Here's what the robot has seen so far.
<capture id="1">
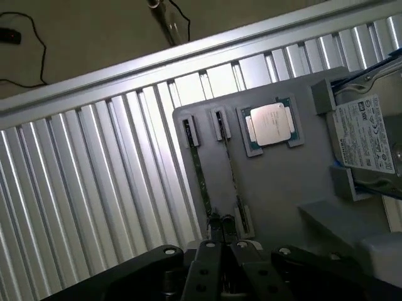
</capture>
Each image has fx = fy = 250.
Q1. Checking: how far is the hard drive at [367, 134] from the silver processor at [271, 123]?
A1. 9.1 cm

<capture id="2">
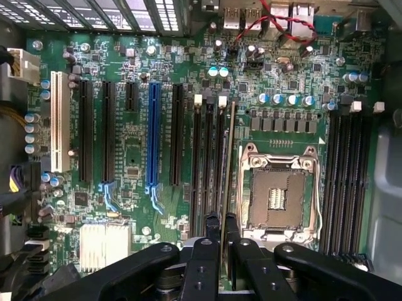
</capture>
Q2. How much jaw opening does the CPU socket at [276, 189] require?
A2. 7.5 cm

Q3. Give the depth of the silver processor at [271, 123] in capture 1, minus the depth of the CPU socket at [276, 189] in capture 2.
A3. 3.7 cm

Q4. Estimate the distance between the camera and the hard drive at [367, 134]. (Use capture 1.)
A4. 20.1 cm

